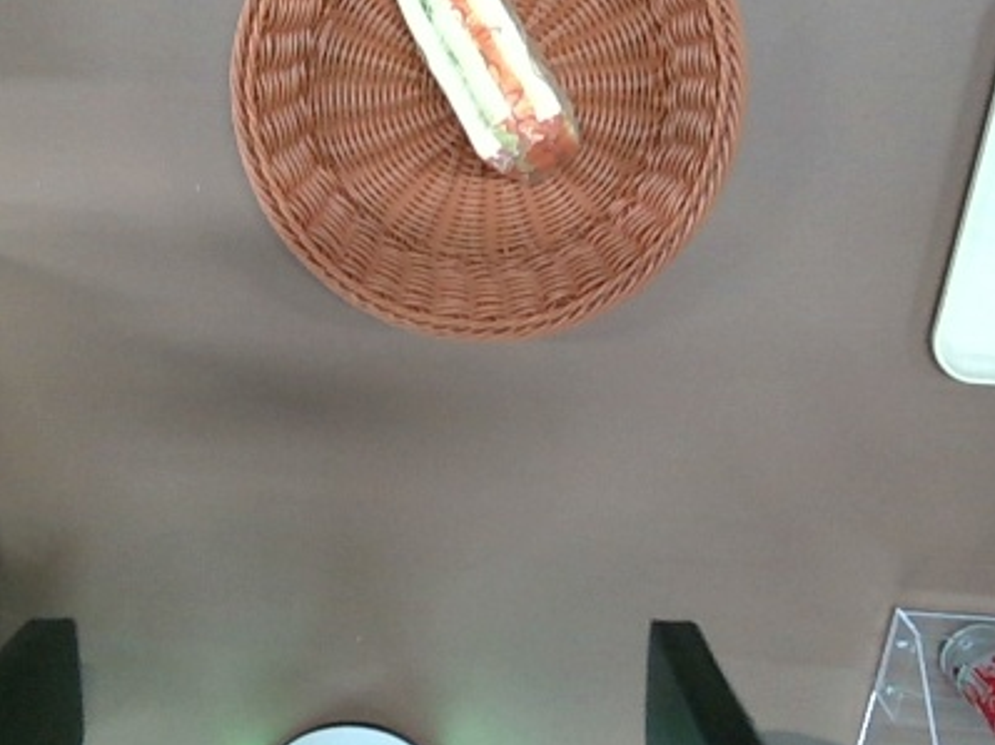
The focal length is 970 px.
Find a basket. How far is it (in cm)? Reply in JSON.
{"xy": [445, 245], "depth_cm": 62.1}
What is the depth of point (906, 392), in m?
0.666
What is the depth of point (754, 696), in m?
0.747
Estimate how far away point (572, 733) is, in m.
0.760
